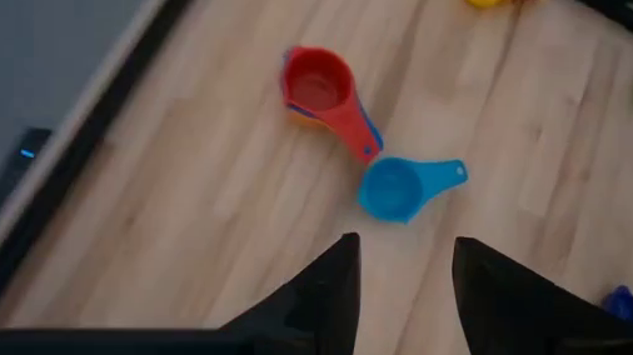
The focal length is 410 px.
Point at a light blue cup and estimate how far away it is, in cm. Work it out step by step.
Position in the image: (403, 183)
Endpoints: (411, 217), (413, 162)
Apparent size = √((413 − 411)² + (217 − 162)²) = 55 px
Actual size ≈ 6.3 cm
Depth = focal length × actual size / apparent size = 410 × 6.3 / 55 = 47.0 cm
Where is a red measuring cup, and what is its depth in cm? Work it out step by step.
Position in the image: (319, 90)
Endpoints: (286, 61), (371, 123)
Apparent size = √((371 − 286)² + (123 − 61)²) = 105 px
Actual size ≈ 11.3 cm
Depth = focal length × actual size / apparent size = 410 × 11.3 / 105 = 44.1 cm
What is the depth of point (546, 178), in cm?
55.6
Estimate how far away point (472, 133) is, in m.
0.541
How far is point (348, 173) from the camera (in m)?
0.488
